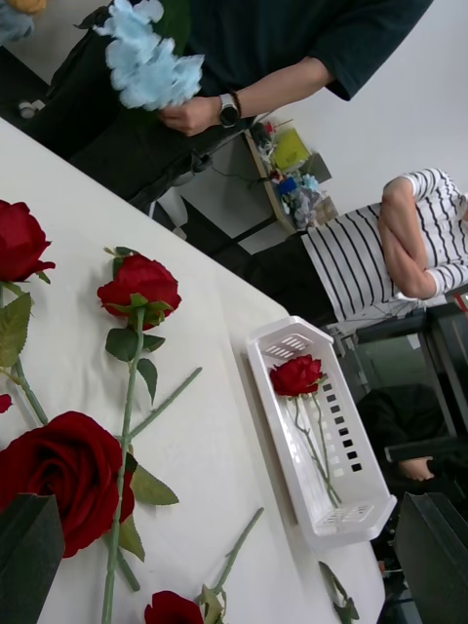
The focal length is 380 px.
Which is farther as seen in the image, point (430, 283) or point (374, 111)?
point (374, 111)

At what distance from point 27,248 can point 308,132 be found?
257.4 centimetres

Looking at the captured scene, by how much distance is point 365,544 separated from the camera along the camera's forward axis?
33.96 inches

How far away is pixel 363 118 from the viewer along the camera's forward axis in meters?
2.453

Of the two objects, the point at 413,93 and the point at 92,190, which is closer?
the point at 92,190

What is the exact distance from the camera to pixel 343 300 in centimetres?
137.8

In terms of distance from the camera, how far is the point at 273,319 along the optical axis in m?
0.977

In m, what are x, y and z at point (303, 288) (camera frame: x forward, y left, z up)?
(1.419, -0.266, 0.089)

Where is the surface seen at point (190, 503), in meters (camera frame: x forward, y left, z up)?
(0.419, 0.045, -0.211)

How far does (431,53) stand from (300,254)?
5.761 ft

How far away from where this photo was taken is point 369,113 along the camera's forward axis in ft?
7.989

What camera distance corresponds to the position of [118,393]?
1.300 ft

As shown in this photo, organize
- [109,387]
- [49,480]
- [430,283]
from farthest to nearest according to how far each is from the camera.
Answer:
1. [430,283]
2. [109,387]
3. [49,480]

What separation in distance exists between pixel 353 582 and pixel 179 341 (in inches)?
22.87

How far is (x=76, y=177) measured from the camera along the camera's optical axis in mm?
495

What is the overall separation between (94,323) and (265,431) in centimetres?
37.6

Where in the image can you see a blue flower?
(146, 54)

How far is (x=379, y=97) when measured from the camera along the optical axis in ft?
7.767
